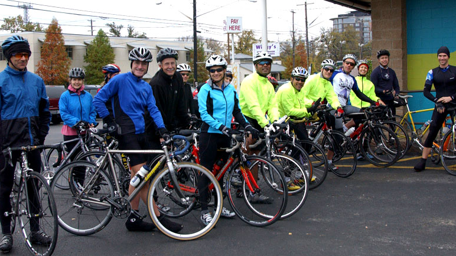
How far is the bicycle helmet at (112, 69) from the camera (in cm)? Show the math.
Edge pixels: (102, 70), (120, 69)
Actual span: about 28.3 cm
Span in the image = sqrt((120 - 102)^2 + (70 - 69)^2) = 18 px
Focal length: about 500 px
Depth = focal length * actual span / span in the image = 500 * 28.3 / 18 = 786.1 cm
